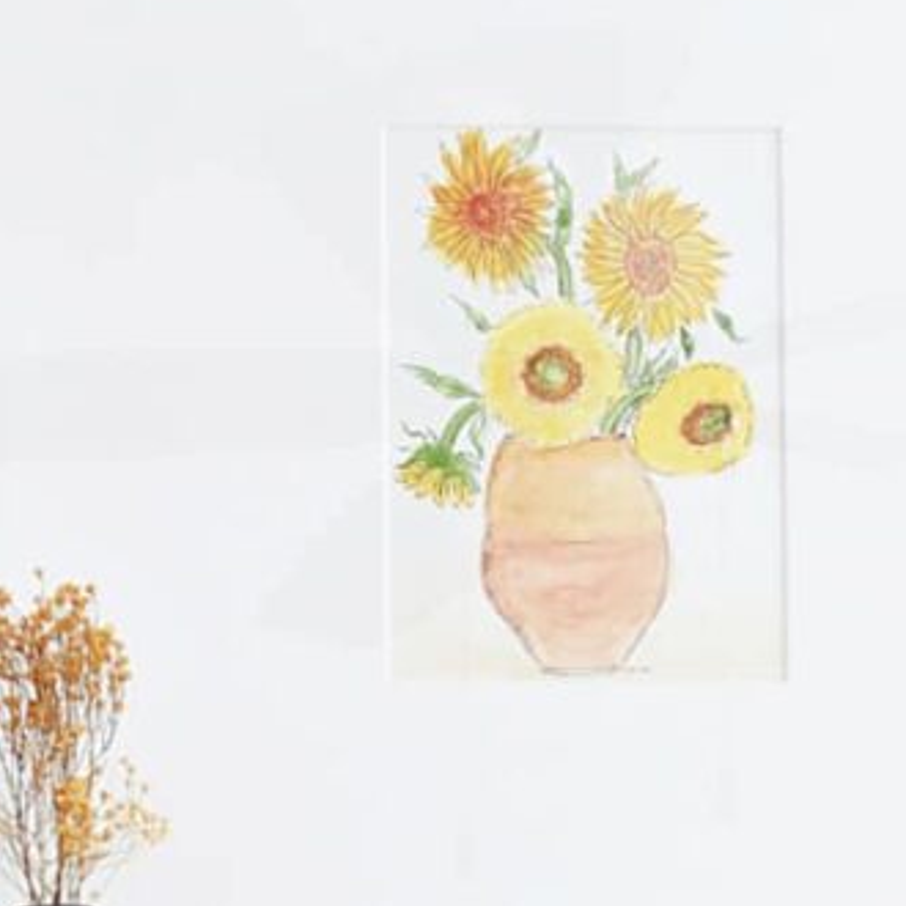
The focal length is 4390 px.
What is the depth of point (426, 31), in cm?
159.1
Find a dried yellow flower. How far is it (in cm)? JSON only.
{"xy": [39, 739], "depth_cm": 153.1}
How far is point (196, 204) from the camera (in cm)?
158.8
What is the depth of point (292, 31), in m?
1.590
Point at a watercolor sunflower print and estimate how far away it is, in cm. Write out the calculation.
Location: (572, 380)
Edge pixels: (566, 133), (577, 671)
Size in the image = √((577 − 566)² + (671 − 133)²) = 538 px
True size ≈ 19.5 cm
Depth = focal length × true size / size in the image = 4390 × 19.5 / 538 = 159.1 cm
